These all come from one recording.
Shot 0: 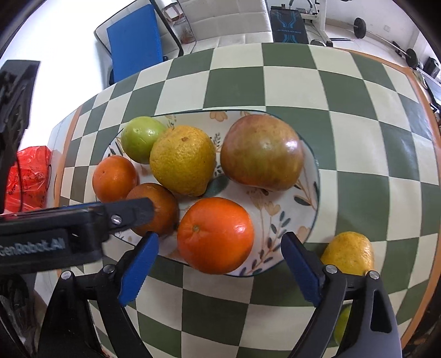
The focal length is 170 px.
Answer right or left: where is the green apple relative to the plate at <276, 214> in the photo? left
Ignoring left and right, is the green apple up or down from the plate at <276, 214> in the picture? up
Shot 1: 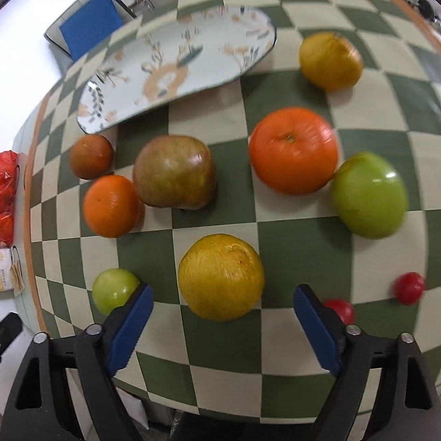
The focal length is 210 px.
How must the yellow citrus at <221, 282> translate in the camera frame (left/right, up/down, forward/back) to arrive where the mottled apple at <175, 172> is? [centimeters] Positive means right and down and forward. -2.9, -6.8, 0.2
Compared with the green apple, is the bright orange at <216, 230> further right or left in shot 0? right
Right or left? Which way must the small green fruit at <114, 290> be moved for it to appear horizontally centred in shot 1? right
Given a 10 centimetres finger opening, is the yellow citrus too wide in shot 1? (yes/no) no
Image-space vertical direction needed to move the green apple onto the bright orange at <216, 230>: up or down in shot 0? down
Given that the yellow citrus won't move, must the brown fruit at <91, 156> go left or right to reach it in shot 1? right
